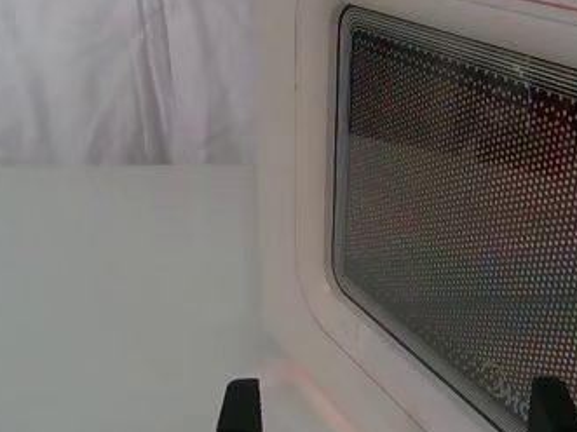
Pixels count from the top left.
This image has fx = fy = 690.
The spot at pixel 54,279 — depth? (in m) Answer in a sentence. The spot at pixel 54,279 appears at a camera distance of 0.478 meters.
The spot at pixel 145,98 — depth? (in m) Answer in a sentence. The spot at pixel 145,98 appears at a camera distance of 0.703 meters.
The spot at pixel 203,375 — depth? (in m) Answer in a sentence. The spot at pixel 203,375 appears at a camera distance of 0.386 meters.
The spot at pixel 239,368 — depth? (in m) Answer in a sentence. The spot at pixel 239,368 appears at a camera distance of 0.389 meters.
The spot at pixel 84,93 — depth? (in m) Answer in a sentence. The spot at pixel 84,93 appears at a camera distance of 0.700 meters.
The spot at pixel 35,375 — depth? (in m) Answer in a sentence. The spot at pixel 35,375 appears at a camera distance of 0.393 meters.
